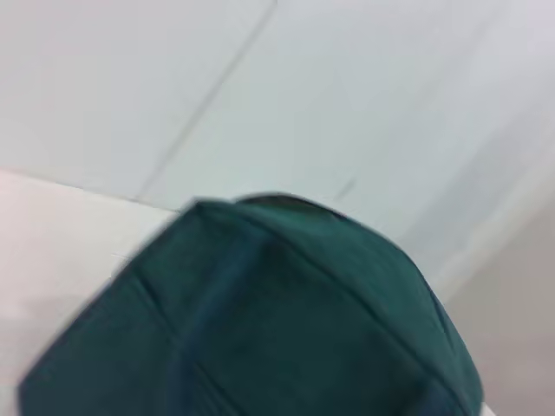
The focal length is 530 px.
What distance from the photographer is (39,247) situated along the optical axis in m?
0.44

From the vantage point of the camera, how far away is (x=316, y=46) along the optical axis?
626mm

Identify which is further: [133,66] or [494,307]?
[494,307]

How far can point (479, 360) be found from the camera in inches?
64.70

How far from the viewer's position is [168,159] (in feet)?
2.00

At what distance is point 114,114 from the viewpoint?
1.715ft

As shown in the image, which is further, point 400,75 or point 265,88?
point 400,75

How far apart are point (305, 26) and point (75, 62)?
257 millimetres

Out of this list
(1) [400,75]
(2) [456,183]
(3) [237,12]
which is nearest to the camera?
(3) [237,12]

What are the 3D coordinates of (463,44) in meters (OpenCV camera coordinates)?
(0.292, -0.253, 0.814)

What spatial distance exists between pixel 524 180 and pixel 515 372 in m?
0.59

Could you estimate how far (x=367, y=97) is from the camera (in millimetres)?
757

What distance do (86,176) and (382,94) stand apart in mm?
439

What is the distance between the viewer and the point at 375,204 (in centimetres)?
100.7

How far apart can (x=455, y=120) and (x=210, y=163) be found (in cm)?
52.9

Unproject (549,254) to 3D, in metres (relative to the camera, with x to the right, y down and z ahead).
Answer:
(0.841, 0.134, 1.619)

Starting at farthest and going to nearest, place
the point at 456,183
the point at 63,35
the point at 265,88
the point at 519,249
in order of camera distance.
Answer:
the point at 519,249
the point at 456,183
the point at 265,88
the point at 63,35

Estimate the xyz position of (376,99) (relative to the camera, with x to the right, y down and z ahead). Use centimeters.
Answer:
(15.3, -16.2, 77.4)

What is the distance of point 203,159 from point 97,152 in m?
0.14

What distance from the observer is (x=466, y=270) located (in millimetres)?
1699

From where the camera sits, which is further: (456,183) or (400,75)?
(456,183)

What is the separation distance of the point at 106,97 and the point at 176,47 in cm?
8.3

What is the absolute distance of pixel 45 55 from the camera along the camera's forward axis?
44.4 cm
